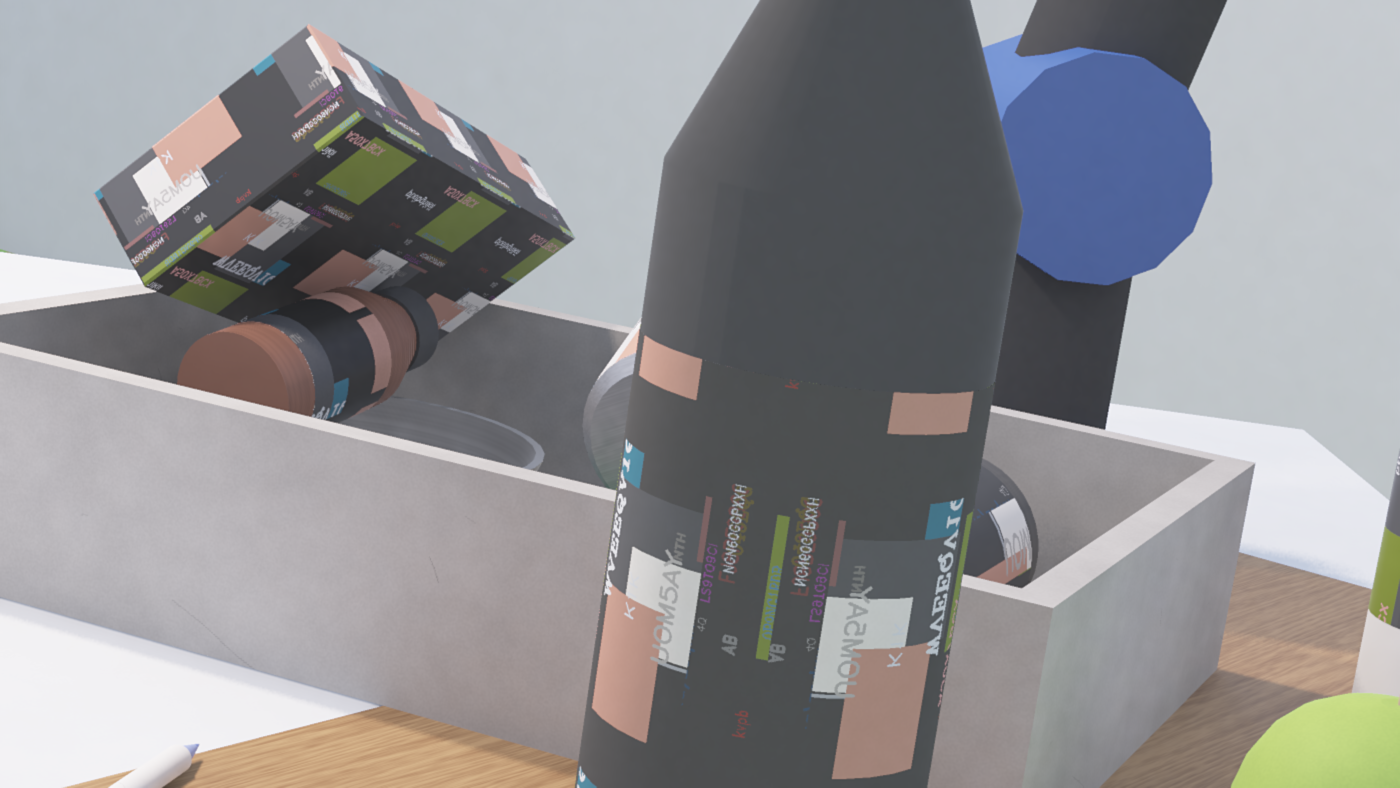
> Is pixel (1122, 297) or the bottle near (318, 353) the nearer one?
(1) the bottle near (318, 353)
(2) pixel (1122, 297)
1
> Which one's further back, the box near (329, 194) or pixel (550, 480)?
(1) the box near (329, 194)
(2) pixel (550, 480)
1
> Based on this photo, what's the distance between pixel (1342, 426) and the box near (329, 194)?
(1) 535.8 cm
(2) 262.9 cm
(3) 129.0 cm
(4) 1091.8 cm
2
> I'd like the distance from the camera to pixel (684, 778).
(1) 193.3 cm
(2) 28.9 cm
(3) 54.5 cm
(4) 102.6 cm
3
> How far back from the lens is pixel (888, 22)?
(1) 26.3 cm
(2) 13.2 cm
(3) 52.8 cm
3
